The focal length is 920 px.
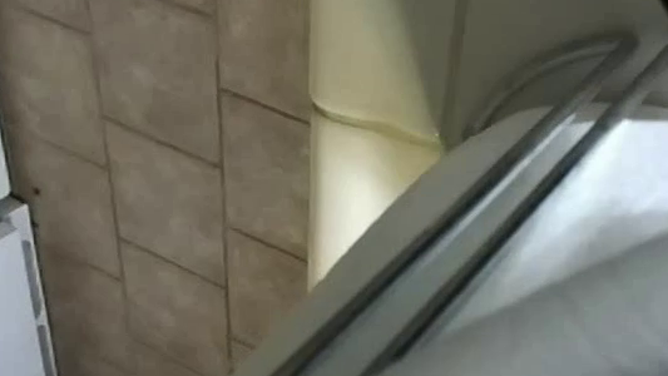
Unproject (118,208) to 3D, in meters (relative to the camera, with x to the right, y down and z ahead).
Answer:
(-0.461, 0.049, 2.100)

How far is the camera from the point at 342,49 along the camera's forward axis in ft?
0.979

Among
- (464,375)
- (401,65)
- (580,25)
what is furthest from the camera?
(401,65)

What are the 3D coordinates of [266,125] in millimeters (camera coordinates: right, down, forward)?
(-118, -111, 1719)

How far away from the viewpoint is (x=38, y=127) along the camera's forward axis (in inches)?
83.46

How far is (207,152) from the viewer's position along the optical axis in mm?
1844

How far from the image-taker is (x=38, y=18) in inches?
76.57

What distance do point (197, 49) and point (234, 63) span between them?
3.32 inches

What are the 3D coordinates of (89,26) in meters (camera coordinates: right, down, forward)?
(-0.458, -0.305, 1.874)

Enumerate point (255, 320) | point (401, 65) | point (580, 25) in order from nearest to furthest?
point (580, 25)
point (401, 65)
point (255, 320)

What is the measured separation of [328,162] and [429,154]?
39 millimetres

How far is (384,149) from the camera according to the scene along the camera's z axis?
0.309 metres

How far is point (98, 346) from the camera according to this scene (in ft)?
7.972

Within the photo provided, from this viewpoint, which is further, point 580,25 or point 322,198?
point 322,198

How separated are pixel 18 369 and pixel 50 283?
234 mm

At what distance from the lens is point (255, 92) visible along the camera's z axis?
5.565ft

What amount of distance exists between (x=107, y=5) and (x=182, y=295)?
65.6 cm

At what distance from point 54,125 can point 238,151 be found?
50.9cm

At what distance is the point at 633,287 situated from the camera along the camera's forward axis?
130 mm

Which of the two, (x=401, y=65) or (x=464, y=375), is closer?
(x=464, y=375)

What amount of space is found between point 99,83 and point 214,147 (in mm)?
291

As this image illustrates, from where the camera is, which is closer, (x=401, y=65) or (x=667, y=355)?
(x=667, y=355)

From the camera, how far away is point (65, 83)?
78.48 inches
